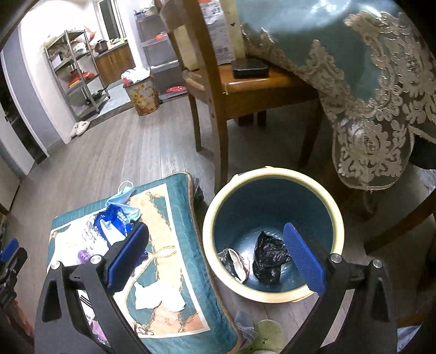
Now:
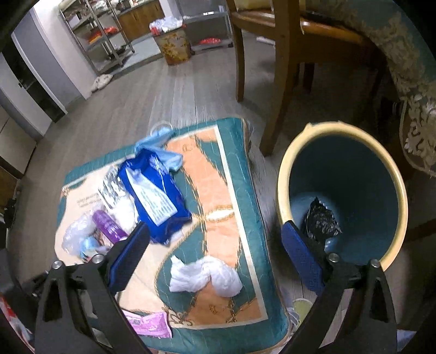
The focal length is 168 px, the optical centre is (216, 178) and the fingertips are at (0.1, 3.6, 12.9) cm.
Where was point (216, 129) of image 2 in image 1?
[164, 186]
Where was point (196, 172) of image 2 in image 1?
[150, 221]
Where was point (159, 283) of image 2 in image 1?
[128, 303]
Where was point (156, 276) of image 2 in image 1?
[126, 298]
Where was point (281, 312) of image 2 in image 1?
[227, 326]
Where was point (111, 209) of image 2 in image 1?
[91, 250]
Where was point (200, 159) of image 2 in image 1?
[153, 211]
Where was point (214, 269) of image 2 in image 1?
[164, 291]
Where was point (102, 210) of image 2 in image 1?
[84, 250]
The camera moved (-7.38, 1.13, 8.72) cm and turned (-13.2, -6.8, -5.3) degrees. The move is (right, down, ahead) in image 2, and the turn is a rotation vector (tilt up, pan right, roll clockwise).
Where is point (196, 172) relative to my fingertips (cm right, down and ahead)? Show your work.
Match in image 1: (150, 221)
Lens distortion: too large to triangulate
Depth ~ 27.6 cm
Right of the camera = (x - centre x) * depth / focal length = (196 - 216) * 27.6 / 168 = -3.3 cm
Down from the camera = (y - centre y) * depth / focal length = (172 - 178) * 27.6 / 168 = -1.0 cm
From the fingertips = (right, down, depth) - fingertips = (-3.3, -1.0, 27.6) - (0.1, 3.6, 12.9) = (-3.4, -4.6, 14.7) cm
If I closed now, would that point be between the fingertips? no
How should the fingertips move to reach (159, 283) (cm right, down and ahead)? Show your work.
Match in image 1: (128, 303)
Lens distortion: too large to triangulate
Depth ~ 20.6 cm
Right of the camera ~ -8.6 cm
Down from the camera ~ 15.8 cm
From the fingertips = (right, down, depth) - fingertips = (-8.6, 15.8, 20.6) - (0.1, 3.6, 12.9) = (-8.7, 12.2, 7.7) cm
If I closed now, would that point be between the fingertips? no
